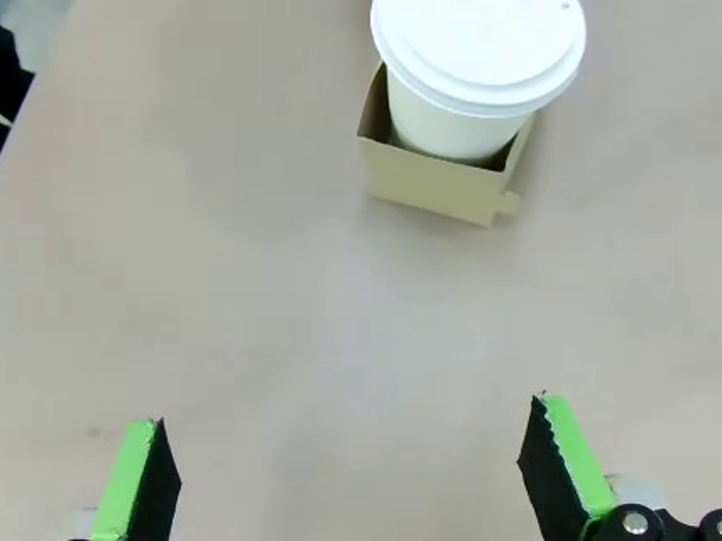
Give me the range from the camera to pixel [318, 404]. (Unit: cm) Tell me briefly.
Looks like 38 cm.
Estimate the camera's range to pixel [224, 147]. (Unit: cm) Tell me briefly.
It's 43 cm away.
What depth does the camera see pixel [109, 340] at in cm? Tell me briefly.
It's roughly 40 cm from the lens.
